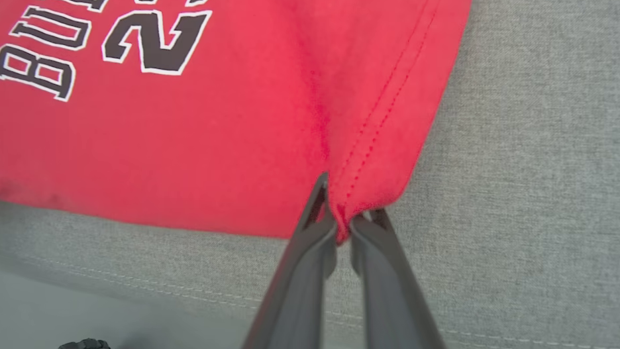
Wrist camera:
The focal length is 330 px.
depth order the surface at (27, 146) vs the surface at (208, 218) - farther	the surface at (27, 146)
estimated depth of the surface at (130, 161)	19.0 centimeters
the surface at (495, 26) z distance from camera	15.3 centimeters
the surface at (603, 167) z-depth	13.5 centimeters
